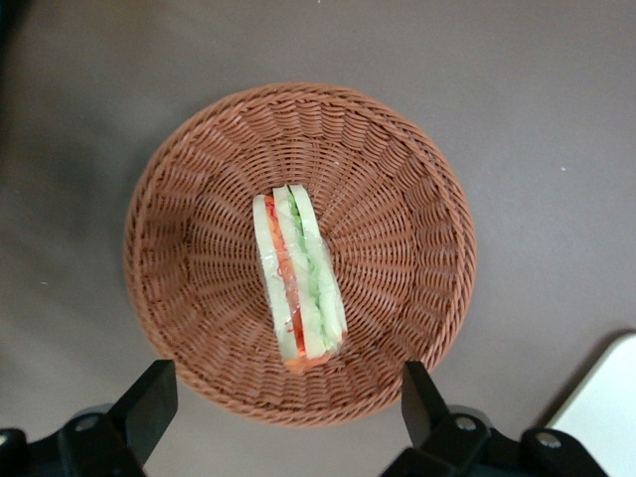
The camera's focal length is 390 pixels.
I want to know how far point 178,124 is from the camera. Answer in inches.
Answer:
14.0
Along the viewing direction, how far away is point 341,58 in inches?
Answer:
13.4
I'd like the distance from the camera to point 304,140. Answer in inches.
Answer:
13.6
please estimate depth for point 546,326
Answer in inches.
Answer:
14.8
